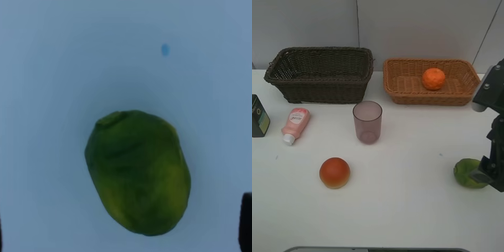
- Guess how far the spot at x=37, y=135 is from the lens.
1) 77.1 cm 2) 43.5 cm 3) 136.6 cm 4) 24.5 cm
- 4)
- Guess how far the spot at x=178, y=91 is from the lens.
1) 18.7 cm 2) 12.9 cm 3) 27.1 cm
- 3)
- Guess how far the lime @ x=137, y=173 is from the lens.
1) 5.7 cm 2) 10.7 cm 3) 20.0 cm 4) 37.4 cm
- 3)
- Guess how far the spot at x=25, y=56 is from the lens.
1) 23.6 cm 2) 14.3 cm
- 1)
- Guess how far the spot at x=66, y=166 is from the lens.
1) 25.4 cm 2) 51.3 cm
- 1)
